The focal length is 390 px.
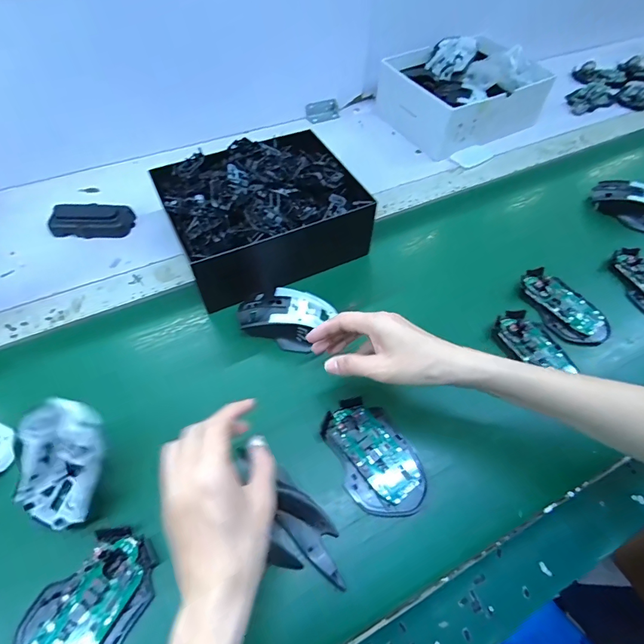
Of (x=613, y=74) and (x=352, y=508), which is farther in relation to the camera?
(x=613, y=74)

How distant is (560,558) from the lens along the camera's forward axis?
345 millimetres

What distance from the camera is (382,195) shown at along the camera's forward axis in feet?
2.018

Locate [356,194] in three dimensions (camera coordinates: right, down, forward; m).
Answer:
(0.043, -0.157, 0.475)

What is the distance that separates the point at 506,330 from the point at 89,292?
50.3 cm

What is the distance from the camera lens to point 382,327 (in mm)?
337

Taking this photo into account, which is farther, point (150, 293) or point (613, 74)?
point (613, 74)

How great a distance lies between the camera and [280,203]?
44.4 centimetres

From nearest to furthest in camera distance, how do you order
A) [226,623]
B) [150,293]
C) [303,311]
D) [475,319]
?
[226,623], [303,311], [150,293], [475,319]

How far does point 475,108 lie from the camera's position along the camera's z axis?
0.615m

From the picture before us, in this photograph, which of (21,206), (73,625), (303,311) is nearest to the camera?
(73,625)

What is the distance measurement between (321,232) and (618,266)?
0.396m

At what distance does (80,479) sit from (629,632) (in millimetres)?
954

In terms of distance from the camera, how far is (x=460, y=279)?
29.95 inches

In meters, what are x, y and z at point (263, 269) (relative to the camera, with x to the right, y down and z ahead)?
(-0.074, -0.067, 0.493)

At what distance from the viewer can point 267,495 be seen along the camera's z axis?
288 millimetres

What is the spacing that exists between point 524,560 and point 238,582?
0.814ft

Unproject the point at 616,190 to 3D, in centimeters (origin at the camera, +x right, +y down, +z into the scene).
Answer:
(44.3, -19.8, 58.2)

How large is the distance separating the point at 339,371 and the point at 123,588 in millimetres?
243

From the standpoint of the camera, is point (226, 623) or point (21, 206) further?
point (21, 206)

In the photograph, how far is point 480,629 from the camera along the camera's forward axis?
12.10 inches

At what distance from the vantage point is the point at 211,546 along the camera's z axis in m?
0.241

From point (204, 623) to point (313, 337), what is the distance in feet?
0.748
